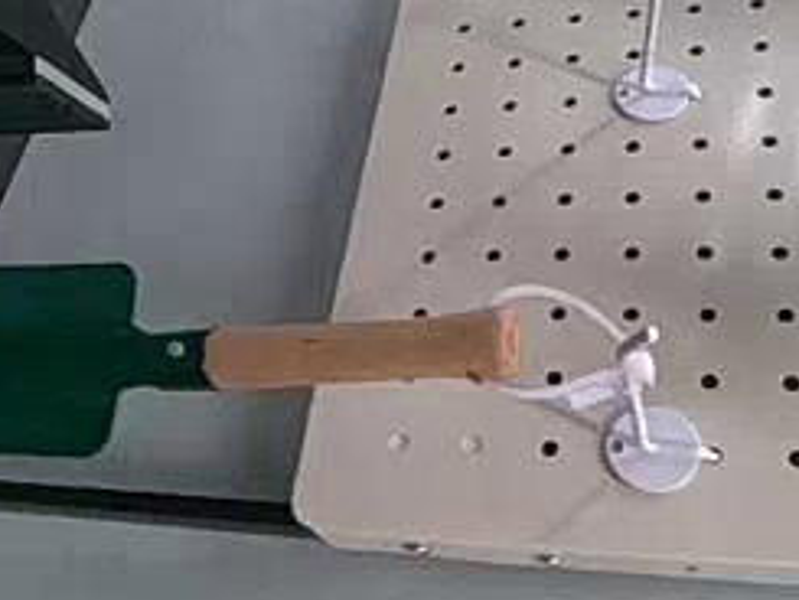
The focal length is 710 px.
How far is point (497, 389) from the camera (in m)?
0.277
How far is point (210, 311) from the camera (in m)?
0.371
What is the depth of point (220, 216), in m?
0.397
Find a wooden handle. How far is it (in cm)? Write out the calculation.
Position in the image: (454, 347)
Opposite edges: (206, 353), (516, 343)
Apparent size = sqrt((516 - 206)**2 + (353 - 343)**2) = 310 px
Physical size ~ 8.8 cm
Depth = focal length * physical size / apparent size = 710 * 8.8 / 310 = 20.2 cm
